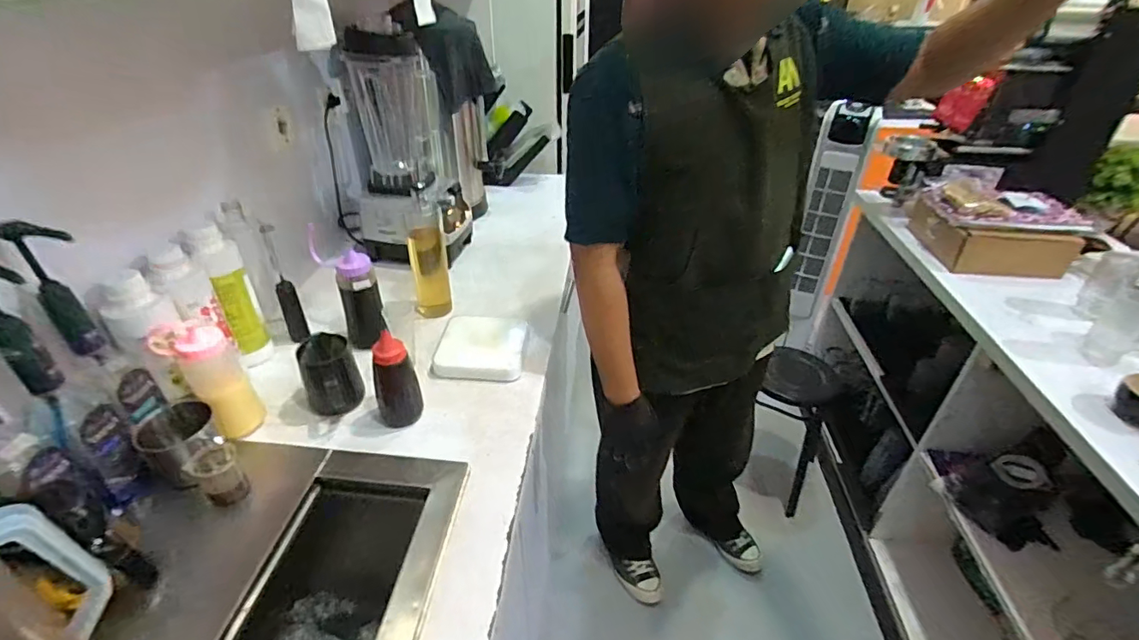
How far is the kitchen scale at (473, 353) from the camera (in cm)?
98.4
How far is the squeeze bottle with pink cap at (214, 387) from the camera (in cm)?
78.8
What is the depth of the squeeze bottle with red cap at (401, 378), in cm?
83.0
